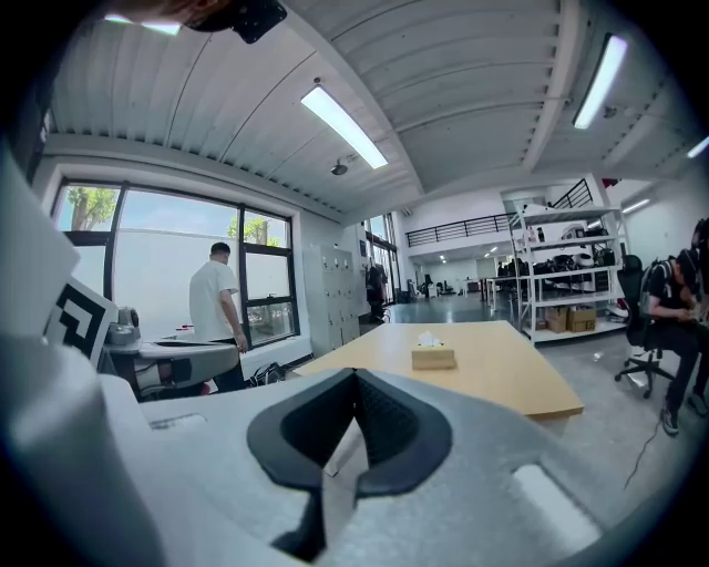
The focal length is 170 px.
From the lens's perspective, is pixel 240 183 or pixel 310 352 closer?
pixel 240 183

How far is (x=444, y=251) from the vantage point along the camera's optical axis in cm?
441.6

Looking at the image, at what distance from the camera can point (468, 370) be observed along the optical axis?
500 mm

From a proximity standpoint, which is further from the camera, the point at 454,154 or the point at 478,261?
the point at 478,261

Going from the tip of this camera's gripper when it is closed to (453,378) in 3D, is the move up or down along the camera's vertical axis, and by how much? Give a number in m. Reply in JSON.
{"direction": "down", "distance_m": 0.263}

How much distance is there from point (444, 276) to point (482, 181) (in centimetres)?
303.3

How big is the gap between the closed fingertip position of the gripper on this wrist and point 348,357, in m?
0.745

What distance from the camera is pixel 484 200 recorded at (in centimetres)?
360.2

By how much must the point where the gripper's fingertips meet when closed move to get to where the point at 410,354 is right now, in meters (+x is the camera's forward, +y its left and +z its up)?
(0.625, -0.262, -0.278)

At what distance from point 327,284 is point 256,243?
126.8cm

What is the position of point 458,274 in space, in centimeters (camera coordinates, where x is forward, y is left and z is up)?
(451.3, -302.1, 30.9)

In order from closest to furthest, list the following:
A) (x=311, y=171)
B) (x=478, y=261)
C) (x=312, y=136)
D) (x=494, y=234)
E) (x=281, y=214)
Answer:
(x=312, y=136) < (x=311, y=171) < (x=281, y=214) < (x=494, y=234) < (x=478, y=261)

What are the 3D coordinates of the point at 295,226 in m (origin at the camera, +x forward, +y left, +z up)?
(2.729, 1.057, 1.010)

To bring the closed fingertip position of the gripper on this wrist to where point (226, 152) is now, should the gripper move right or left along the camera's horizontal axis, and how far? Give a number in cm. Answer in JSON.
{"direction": "left", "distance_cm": 150.7}

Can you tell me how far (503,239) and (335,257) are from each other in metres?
4.363

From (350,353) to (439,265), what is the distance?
4877mm

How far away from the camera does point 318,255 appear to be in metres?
2.457

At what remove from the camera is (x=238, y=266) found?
203.0cm

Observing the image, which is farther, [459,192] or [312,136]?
[459,192]

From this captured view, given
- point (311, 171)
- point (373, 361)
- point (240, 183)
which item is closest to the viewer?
point (373, 361)

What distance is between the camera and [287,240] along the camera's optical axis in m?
2.768

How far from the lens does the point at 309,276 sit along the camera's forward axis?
8.420ft

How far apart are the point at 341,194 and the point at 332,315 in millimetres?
2131

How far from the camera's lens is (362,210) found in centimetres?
334.4

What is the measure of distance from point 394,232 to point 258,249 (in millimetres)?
3837

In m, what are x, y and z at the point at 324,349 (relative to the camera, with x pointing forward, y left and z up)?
(2.511, 0.504, -1.022)

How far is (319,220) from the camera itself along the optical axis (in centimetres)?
308.7
